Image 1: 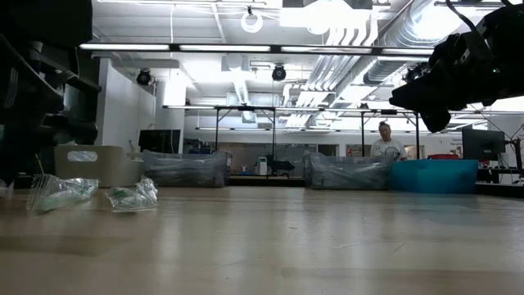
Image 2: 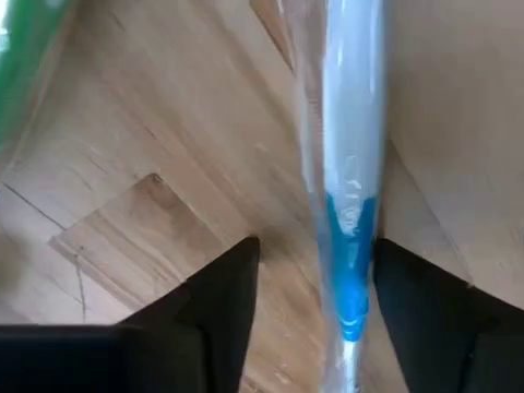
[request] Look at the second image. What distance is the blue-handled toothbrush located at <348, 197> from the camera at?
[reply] 9.3cm.
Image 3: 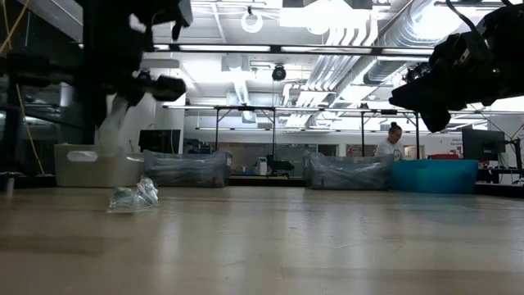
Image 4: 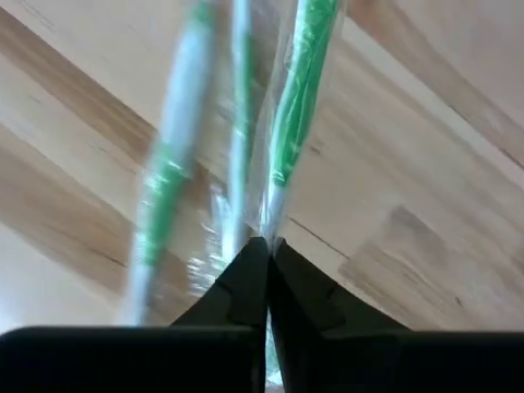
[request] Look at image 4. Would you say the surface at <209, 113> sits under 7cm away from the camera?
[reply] No.
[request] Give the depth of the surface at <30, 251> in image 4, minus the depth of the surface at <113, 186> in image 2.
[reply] 7.2cm.
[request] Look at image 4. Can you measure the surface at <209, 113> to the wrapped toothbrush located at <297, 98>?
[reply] 3.9cm.
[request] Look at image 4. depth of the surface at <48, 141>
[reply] 15.9cm.
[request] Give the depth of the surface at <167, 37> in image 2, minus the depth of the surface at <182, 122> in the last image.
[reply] -7.8cm.
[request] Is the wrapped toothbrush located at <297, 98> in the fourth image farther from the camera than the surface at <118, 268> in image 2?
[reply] Yes.
